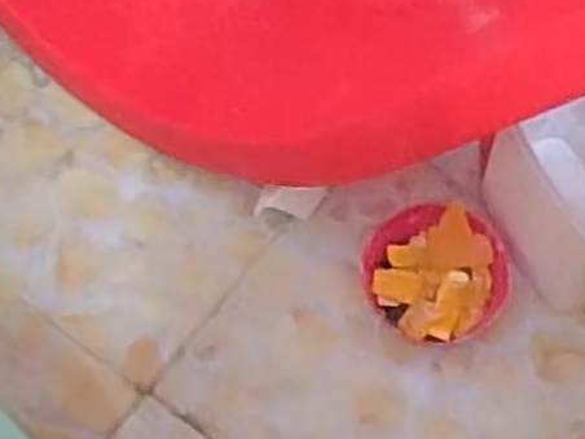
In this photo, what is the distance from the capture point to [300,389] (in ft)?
2.683

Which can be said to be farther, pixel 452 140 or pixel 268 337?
pixel 268 337

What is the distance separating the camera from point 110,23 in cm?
95.2

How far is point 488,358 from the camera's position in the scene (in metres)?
0.810

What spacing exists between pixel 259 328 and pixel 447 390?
16.1 centimetres

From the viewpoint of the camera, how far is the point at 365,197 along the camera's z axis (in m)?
0.886

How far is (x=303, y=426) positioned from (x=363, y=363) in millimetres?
68

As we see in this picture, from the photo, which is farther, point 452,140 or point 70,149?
point 70,149

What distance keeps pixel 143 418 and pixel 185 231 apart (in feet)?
0.529

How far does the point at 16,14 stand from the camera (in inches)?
37.02

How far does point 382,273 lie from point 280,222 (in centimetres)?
10.1

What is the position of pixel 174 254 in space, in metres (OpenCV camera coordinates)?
(-0.100, 0.029, 0.870)

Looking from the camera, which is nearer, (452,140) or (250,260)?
(452,140)

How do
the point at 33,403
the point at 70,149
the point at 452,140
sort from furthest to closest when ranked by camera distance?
the point at 70,149 → the point at 33,403 → the point at 452,140

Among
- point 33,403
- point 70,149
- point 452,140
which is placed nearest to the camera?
point 452,140

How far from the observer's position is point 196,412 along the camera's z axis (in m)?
0.817

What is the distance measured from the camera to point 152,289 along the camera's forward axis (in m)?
0.862

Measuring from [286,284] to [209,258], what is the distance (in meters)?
0.071

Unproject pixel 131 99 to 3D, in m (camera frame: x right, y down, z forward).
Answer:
(-0.143, -0.108, 0.913)

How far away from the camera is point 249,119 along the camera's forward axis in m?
0.882

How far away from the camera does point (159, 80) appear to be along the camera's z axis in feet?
3.026

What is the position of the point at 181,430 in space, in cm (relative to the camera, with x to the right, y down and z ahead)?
(-8.6, 16.5, 81.1)
